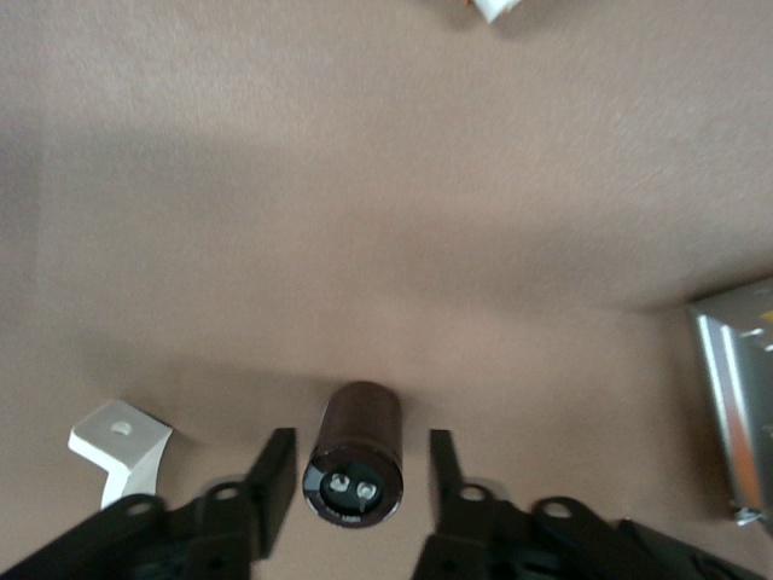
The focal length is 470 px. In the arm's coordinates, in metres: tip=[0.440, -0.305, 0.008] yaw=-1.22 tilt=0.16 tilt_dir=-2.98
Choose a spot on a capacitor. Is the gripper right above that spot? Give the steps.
Capacitor: at (354, 454)
Where the gripper would land: (360, 472)
Offset right in the picture: about 0.001 m
Offset up in the picture: about 0.024 m
Picture right, in the arm's axes = (cos(yaw), sin(yaw)) = (cos(-1.22), sin(-1.22)) = (0.344, -0.939)
Picture up, in the arm's axes = (-sin(yaw), cos(yaw)) = (0.939, 0.344)
Move = offset right * picture right + offset up * picture up = 0.001 * (0.344, -0.939) + 0.024 * (0.939, 0.344) = (0.023, 0.007) m
Goal = tip + move = (0.440, -0.305) + (0.023, 0.007) = (0.463, -0.298) m
Length of the move = sqrt(0.023^2 + 0.007^2) = 0.024 m
Lined up (within 0.02 m)? 0.024 >= 0.02, so no
